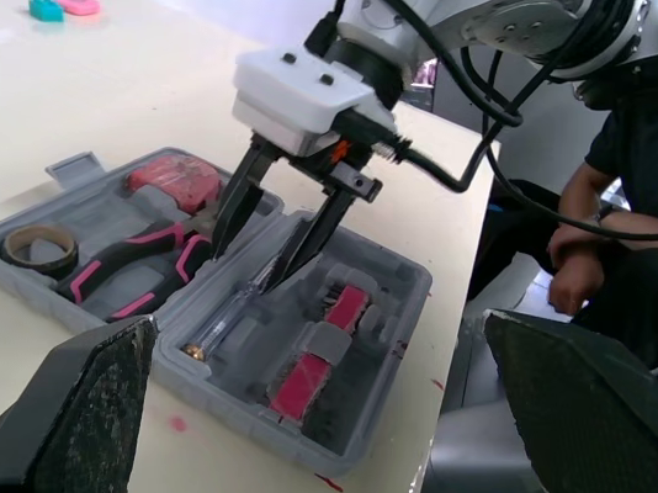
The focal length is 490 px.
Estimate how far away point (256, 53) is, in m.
0.195
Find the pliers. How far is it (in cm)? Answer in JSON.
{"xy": [164, 237], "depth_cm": 30.3}
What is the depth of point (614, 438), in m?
0.066
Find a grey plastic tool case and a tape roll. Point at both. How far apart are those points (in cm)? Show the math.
Grey plastic tool case: at (281, 327), depth: about 28.1 cm
Tape roll: at (21, 238), depth: about 27.5 cm
Difference across the image: about 15.8 cm
Depth difference = 28.1 - 27.5 = 0.6 cm
Distance = sqrt(difference across the image^2 + depth difference^2) = sqrt(15.8^2 + 0.6^2) = 15.8 cm
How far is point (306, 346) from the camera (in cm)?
26.3
